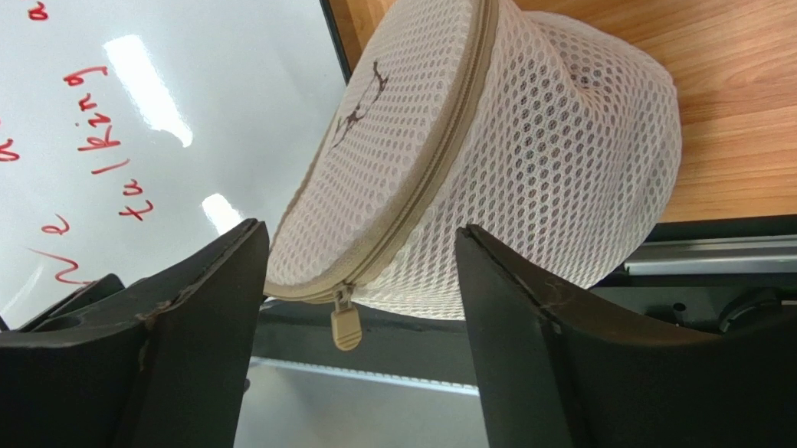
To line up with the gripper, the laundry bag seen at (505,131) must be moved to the left in this image.
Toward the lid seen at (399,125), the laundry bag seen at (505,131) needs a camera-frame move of 0.03 meters to the left, 0.00 meters up and 0.02 meters forward.
